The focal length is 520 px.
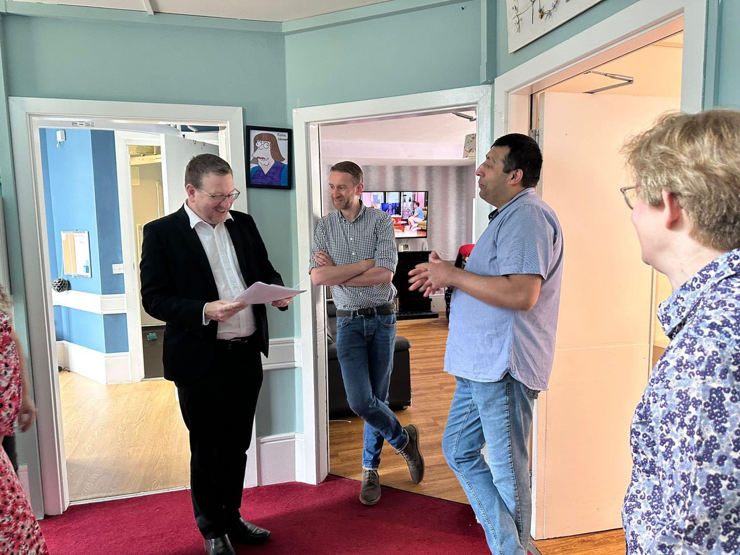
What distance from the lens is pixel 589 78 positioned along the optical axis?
86.9 inches

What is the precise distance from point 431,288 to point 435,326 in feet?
19.4

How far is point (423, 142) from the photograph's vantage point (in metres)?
8.49

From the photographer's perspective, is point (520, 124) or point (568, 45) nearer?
point (568, 45)

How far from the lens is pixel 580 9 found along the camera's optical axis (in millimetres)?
1780

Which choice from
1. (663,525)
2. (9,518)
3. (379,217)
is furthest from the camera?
(379,217)

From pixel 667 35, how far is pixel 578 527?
6.76ft

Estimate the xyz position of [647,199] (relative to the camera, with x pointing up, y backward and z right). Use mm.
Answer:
(124, -826, 442)

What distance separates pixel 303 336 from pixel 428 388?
7.08ft

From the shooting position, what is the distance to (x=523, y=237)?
1634 millimetres

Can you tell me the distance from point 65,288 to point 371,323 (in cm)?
413

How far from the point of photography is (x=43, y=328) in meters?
2.55

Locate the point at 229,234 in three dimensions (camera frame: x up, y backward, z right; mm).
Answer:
(186, -2223, -600)

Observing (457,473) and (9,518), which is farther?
(457,473)

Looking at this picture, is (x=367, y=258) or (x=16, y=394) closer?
(x=16, y=394)

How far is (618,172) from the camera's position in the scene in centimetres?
230

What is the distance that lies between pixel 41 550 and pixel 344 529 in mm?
1419

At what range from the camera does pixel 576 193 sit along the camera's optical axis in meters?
2.27

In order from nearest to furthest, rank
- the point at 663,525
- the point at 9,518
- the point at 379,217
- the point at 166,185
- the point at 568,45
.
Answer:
the point at 663,525, the point at 9,518, the point at 568,45, the point at 379,217, the point at 166,185

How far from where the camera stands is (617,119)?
2266 mm

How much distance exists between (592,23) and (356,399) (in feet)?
6.31

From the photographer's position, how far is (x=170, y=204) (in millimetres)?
5449

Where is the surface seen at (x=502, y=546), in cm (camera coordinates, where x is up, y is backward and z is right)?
(-91, -175, 45)
